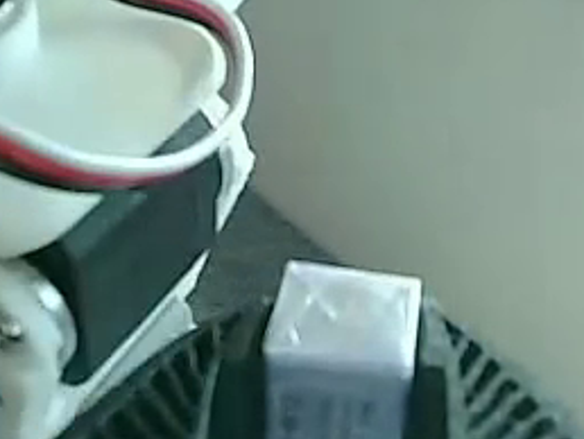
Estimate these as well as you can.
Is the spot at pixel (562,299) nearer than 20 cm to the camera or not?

Nope

